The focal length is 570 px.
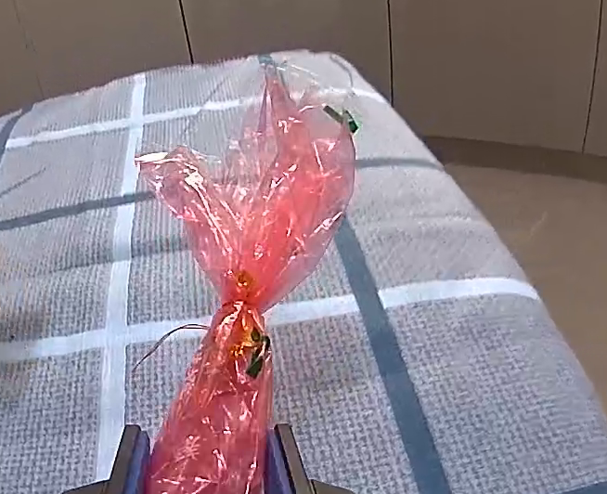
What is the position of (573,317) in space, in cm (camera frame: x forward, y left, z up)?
(88.7, -46.0, -10.6)

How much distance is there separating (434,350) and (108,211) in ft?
0.615

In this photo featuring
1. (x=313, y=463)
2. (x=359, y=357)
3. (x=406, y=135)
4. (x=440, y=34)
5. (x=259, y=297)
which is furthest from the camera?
(x=440, y=34)

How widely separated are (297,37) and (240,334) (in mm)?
1082

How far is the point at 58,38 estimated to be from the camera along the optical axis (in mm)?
1196

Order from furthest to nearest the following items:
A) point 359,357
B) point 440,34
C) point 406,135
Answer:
point 440,34, point 406,135, point 359,357

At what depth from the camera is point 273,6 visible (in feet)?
3.556

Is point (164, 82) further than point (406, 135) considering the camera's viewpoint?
Yes

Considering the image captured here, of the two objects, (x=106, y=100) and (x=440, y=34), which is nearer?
(x=106, y=100)

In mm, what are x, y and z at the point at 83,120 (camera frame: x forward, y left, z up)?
(392, 158, 96)

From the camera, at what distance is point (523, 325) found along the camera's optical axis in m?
0.220

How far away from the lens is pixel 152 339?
0.735 ft

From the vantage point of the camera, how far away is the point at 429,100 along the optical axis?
1.147 meters

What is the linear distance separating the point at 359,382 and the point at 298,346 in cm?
2.9

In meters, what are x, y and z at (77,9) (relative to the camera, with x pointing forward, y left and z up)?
(1.142, 0.484, 0.548)

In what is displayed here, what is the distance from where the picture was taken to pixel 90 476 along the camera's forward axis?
174 millimetres

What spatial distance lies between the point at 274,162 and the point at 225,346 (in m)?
0.055

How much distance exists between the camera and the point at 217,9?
110.5 cm

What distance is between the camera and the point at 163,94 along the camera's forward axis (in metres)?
0.418

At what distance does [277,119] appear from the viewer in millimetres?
162

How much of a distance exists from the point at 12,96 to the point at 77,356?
4.459 ft

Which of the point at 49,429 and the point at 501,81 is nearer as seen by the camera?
the point at 49,429

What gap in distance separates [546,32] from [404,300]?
0.986 metres
